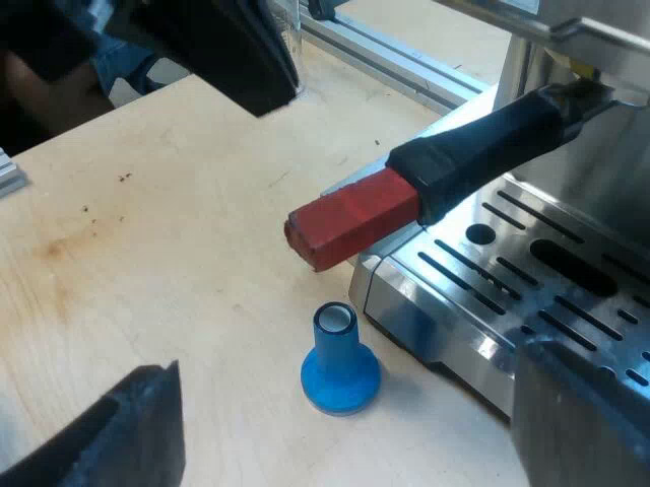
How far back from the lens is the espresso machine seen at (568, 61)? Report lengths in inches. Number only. 9.6
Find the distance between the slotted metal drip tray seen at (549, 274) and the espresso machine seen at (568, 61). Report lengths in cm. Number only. 16.4
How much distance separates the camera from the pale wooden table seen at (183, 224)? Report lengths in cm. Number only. 50.3
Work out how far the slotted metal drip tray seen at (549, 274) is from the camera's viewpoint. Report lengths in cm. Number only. 37.7
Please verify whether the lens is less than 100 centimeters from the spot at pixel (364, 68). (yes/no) yes
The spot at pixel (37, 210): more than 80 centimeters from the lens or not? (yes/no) no
